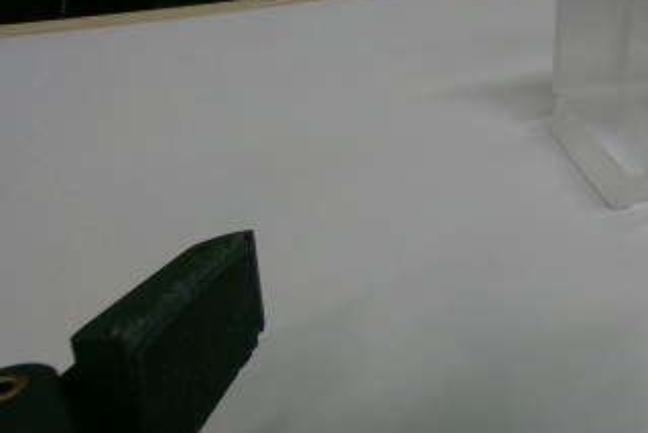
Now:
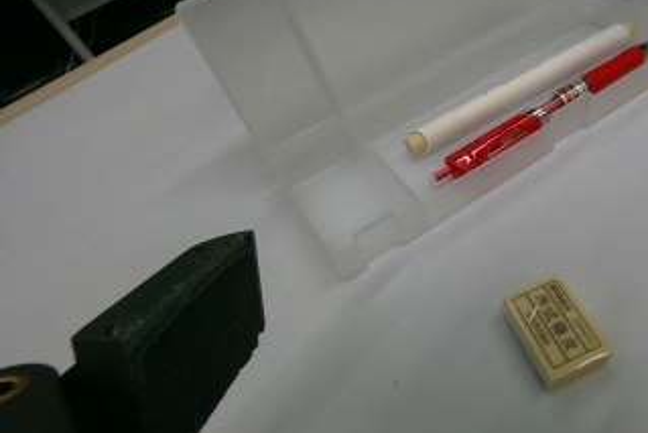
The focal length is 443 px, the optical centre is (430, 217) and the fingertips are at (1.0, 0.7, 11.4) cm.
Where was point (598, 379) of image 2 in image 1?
out of view
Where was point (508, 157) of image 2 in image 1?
out of view
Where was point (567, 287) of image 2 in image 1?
out of view
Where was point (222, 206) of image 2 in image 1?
[489, 121]
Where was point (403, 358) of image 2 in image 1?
out of view
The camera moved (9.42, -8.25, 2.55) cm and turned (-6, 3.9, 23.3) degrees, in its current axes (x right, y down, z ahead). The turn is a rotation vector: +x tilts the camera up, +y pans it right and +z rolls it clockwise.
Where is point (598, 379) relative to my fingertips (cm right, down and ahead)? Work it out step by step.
Match in image 1: out of view, so can't triangulate
Depth by eye ≈ 14.6 cm
Right of the camera = (x − centre x) × depth / focal length = (598 − 430) × 14.6 / 443 = 5.5 cm
Down from the camera = (y − centre y) × depth / focal length = (379 − 217) × 14.6 / 443 = 5.3 cm
From the fingertips = (right, down, depth) − fingertips = (5.5, 5.3, 14.6) − (1.0, 0.7, 11.4) = (4.5, 4.6, 3.2) cm
Between the fingers? no
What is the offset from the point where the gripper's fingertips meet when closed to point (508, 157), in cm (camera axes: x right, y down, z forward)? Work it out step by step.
Match in image 1: out of view, so can't triangulate
Depth by eye ≈ 19.4 cm
Right of the camera = (x − centre x) × depth / focal length = (508 − 430) × 19.4 / 443 = 3.4 cm
Down from the camera = (y − centre y) × depth / focal length = (157 − 217) × 19.4 / 443 = -2.6 cm
From the fingertips = (right, down, depth) − fingertips = (3.4, -2.6, 19.4) − (1.0, 0.7, 11.4) = (2.4, -3.3, 8.0) cm
Between the fingers? no
